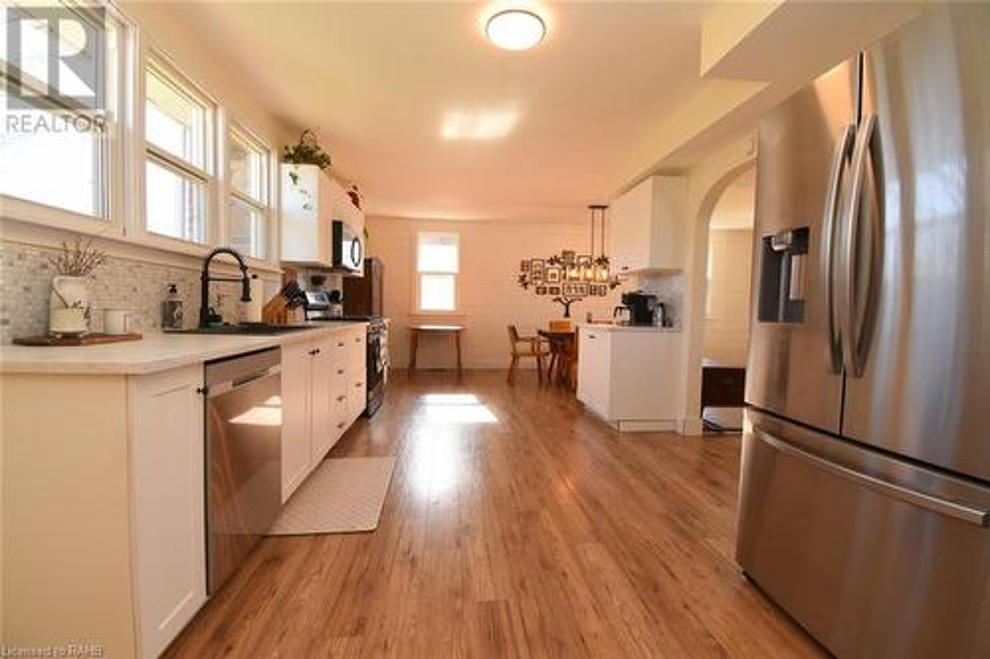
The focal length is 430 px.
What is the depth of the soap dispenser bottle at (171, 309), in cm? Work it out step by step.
Edges: (173, 283), (170, 330)
Actual span ≈ 24.1 cm
Apparent span = sqrt((173 - 170)^2 + (330 - 283)^2) = 47 px
Depth = focal length * actual span / apparent span = 430 * 24.1 / 47 = 220.5 cm
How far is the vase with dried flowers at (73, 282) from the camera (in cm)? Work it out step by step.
Edges: (83, 239), (62, 337)
Actual span ≈ 34.6 cm
Apparent span = sqrt((83 - 62)^2 + (337 - 239)^2) = 100 px
Depth = focal length * actual span / apparent span = 430 * 34.6 / 100 = 148.8 cm
